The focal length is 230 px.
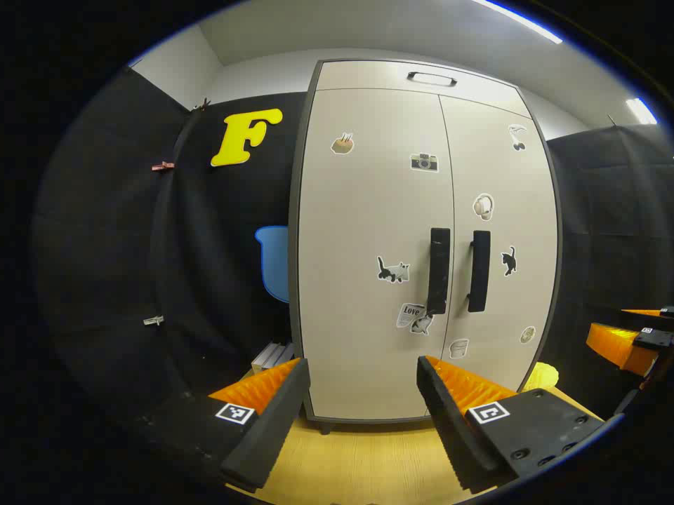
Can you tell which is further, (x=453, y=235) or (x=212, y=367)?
(x=212, y=367)

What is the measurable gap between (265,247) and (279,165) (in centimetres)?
34.1

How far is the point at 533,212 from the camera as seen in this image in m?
0.30

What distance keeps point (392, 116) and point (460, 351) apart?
512mm

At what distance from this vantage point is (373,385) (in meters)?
0.36

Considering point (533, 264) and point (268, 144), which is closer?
point (533, 264)

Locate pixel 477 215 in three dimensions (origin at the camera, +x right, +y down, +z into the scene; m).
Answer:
(0.232, -0.072, 0.318)

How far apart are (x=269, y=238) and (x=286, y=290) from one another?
207 millimetres

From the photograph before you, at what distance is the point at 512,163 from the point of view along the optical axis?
30.2 cm

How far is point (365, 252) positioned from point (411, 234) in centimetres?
7.9

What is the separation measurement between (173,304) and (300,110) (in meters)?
1.05

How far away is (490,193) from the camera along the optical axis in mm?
313

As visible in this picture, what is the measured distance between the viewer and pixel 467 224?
0.32 m

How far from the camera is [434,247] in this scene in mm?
296

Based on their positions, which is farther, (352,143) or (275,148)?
(275,148)

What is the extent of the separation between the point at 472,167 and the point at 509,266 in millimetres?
212

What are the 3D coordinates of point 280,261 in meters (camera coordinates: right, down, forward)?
(-0.195, 0.036, 0.753)

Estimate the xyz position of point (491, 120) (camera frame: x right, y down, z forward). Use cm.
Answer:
(30.6, -31.5, 30.2)

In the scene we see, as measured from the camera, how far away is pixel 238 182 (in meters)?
0.76

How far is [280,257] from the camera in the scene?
75.2 centimetres

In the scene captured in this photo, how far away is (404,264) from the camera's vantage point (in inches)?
13.30
